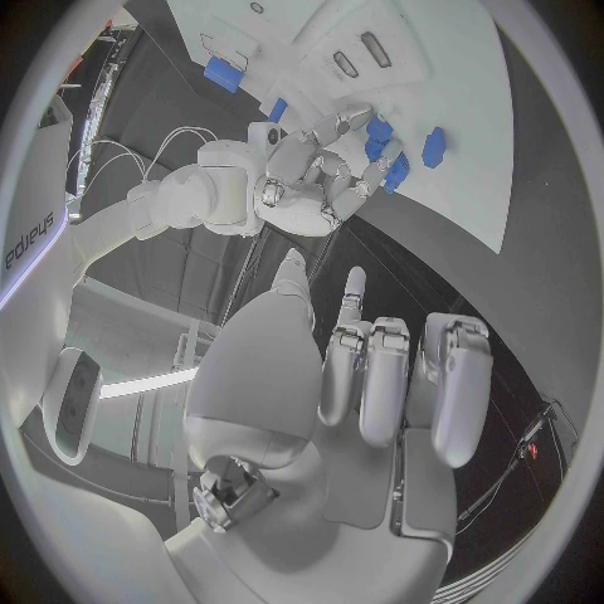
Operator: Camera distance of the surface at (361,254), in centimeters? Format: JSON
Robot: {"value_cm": 89.3}
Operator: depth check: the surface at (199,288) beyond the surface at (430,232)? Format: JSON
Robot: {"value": true}
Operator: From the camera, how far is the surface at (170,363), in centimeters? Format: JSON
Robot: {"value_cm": 195.0}
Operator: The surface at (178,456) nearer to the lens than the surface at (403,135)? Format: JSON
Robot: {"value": false}
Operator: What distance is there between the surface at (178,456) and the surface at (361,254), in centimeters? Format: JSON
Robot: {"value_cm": 223.1}
